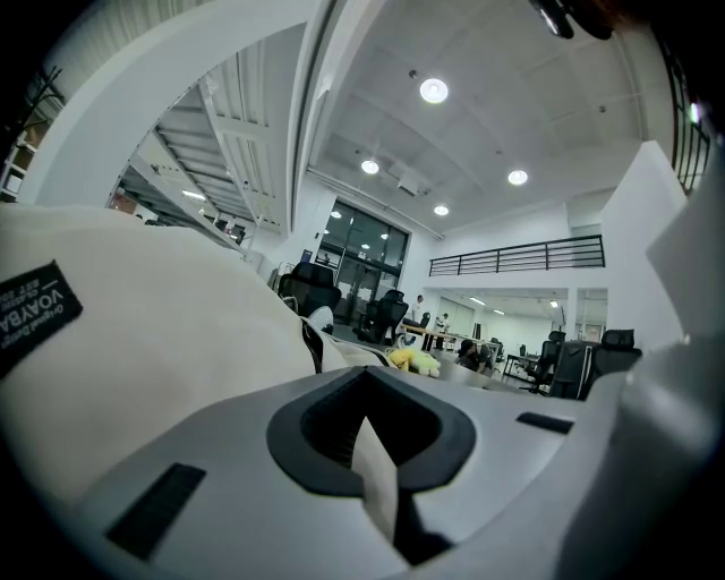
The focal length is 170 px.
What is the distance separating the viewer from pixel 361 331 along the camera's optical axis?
2315mm

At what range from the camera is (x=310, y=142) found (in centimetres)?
370.5

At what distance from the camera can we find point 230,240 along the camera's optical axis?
1349 millimetres

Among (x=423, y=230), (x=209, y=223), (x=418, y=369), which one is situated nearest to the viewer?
(x=418, y=369)

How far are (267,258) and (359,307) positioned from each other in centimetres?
353.0

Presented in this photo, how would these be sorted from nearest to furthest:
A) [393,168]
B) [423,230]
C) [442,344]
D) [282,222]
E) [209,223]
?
[209,223] < [282,222] < [393,168] < [442,344] < [423,230]

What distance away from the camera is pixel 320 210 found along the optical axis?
548.8cm

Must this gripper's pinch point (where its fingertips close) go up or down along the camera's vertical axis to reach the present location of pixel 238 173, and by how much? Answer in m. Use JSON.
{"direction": "up", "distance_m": 2.091}

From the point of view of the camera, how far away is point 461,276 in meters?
5.50

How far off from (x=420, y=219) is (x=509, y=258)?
389.6cm

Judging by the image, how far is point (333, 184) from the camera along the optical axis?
540.2 cm

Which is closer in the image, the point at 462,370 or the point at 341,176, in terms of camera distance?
the point at 462,370

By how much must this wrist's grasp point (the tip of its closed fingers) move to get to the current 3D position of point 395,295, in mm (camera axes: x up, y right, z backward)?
(-101, 431, -2125)

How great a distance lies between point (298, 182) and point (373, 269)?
4.26m

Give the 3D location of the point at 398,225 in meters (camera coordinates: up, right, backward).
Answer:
(2.331, 1.427, -6.624)

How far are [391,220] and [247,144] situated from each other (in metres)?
5.44

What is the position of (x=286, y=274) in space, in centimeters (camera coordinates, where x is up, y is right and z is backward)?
(7.3, -63.9, -134.7)

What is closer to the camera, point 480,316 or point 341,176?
point 341,176

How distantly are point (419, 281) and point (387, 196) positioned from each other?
3.61m

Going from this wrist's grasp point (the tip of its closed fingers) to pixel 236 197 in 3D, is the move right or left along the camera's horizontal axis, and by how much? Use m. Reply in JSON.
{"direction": "left", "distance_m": 1.232}

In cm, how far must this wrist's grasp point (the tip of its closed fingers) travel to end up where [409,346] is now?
53.7

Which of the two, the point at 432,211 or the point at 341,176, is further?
the point at 432,211

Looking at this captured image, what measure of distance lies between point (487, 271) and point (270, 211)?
6552 millimetres

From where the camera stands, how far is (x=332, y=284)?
54.62 inches

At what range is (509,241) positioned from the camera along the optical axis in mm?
4231

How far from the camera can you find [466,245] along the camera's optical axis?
5.73 meters

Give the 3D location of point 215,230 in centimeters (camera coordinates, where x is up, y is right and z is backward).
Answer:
(39.8, -110.2, -101.4)
